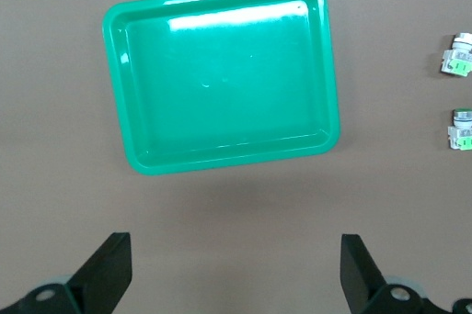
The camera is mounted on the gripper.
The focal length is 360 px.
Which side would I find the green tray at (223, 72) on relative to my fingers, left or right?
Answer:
left
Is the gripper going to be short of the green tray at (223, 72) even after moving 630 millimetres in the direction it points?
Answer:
No.
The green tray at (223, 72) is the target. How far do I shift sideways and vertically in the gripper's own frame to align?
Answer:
Left by 48 millimetres, then up by 83 millimetres.
